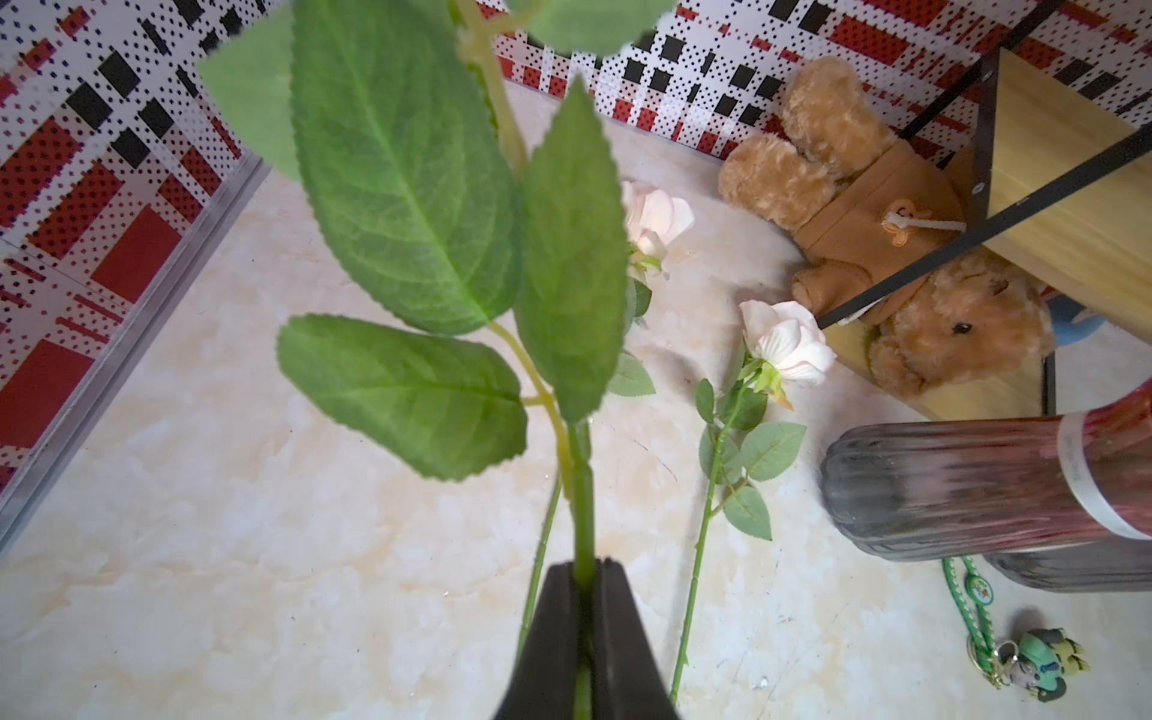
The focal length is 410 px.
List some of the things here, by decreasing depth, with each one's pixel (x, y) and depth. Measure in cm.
- brown teddy bear: [859, 203], 36.3 cm
- white artificial rose: [654, 218], 35.7 cm
- white artificial rose: [786, 336], 33.9 cm
- green keychain: [1040, 663], 33.2 cm
- glass vase: [924, 491], 28.0 cm

